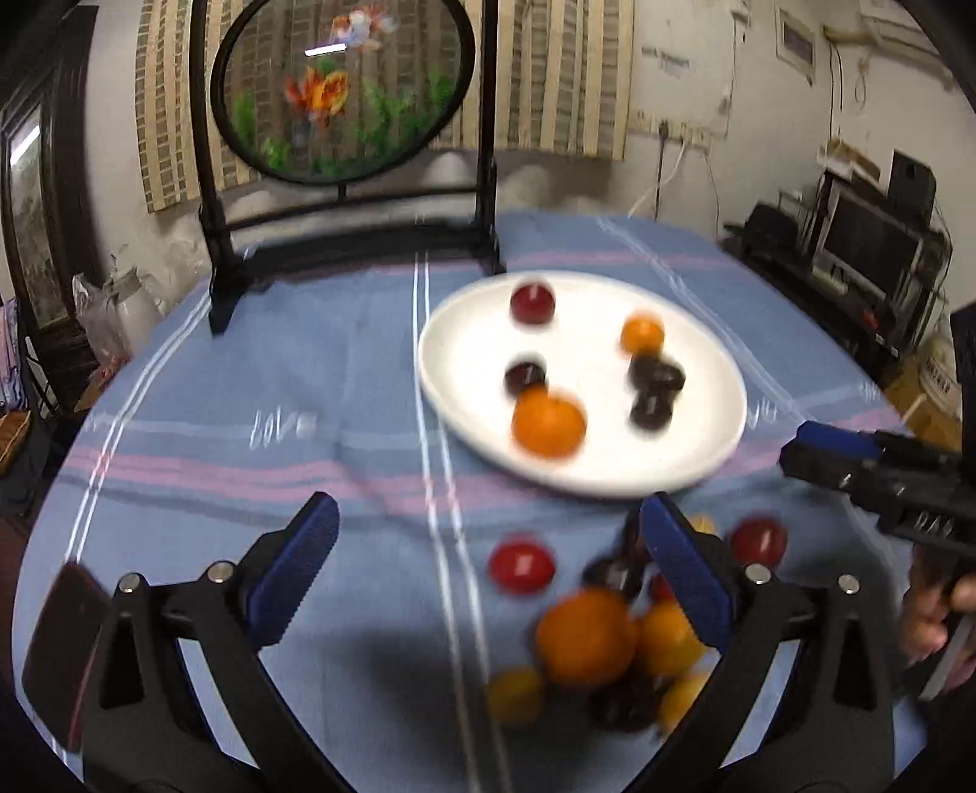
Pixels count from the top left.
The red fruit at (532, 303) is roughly 1.6 in across.
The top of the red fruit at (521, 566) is 0.9 in above the table.
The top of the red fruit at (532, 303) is 1.3 in above the table.
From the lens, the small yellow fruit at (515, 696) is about 4.5 in away.
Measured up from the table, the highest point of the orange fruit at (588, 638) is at 1.5 in.
